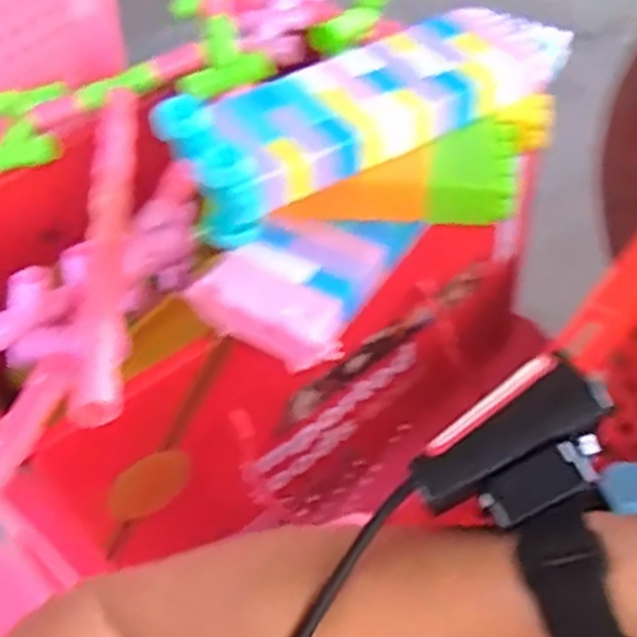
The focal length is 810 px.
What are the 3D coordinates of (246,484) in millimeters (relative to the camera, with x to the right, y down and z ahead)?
(-46, 106, 519)

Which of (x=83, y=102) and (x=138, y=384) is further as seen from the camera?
(x=83, y=102)

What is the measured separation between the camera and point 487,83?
0.43m

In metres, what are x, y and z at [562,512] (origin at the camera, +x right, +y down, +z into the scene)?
(0.079, 0.063, 0.261)

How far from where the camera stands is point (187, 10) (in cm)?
60.4

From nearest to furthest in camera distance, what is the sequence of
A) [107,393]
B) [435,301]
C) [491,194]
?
[107,393] < [491,194] < [435,301]

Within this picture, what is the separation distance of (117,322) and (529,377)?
220 millimetres

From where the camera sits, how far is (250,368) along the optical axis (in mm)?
471

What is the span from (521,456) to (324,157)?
0.19m

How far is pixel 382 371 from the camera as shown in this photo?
548mm

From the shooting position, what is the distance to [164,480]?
0.48 metres

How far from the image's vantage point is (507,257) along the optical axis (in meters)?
0.57

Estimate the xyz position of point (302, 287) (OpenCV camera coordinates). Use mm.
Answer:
(-8, -16, 410)

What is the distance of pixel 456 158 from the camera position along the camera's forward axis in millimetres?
417

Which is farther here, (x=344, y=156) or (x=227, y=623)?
(x=344, y=156)

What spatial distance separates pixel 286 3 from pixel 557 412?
0.44 metres

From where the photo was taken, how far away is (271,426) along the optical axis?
0.50 metres

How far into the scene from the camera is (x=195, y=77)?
54.0 cm

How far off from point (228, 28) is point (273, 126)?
21.1 cm

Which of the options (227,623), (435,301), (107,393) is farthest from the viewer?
(435,301)

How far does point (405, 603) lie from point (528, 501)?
54mm

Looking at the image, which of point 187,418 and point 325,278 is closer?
point 325,278

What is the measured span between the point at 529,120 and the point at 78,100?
0.31 metres
